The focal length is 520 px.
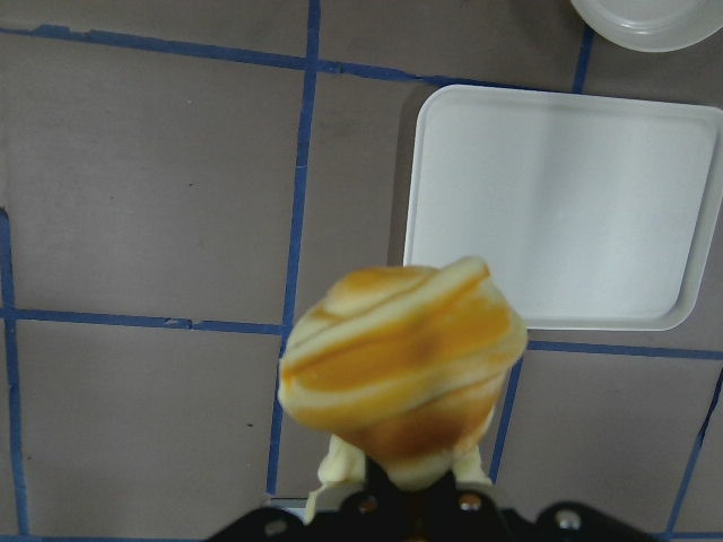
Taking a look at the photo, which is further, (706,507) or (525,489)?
(706,507)

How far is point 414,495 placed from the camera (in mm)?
121

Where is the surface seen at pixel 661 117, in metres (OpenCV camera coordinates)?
(0.273, -0.139, 0.484)

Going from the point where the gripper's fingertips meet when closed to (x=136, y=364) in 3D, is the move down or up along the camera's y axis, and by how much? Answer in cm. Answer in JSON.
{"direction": "down", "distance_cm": 3.1}

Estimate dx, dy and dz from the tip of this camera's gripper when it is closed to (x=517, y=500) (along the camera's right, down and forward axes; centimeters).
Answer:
(15.8, 20.4, 43.0)

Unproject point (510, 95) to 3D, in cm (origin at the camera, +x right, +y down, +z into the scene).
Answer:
(12.5, -15.2, 46.1)

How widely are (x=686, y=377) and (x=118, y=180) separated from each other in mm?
607

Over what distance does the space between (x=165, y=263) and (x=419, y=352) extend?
0.40 meters

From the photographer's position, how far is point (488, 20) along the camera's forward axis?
0.44m

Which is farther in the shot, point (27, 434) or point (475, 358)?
point (27, 434)

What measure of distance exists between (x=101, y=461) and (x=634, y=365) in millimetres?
557

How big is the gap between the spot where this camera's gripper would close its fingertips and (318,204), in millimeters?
336

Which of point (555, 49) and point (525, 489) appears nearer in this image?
point (555, 49)

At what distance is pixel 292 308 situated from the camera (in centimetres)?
49.4

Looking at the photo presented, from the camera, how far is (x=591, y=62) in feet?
1.52

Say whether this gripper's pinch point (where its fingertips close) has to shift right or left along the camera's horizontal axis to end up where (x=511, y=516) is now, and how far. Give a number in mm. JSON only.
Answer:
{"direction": "right", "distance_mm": 19}

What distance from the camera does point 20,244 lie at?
1.467 ft

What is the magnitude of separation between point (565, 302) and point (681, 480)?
0.29 metres

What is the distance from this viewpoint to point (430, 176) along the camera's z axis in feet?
1.55

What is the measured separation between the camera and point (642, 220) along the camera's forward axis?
51.1 cm

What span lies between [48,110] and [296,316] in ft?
0.89

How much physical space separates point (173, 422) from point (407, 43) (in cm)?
41.5

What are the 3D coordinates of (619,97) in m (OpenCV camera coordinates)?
(0.229, -0.155, 0.475)

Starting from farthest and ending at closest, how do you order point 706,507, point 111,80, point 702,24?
point 706,507 > point 702,24 > point 111,80

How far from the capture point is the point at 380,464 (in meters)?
0.12

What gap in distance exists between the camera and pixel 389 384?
0.12 m

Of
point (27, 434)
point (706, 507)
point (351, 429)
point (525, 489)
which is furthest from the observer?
point (706, 507)
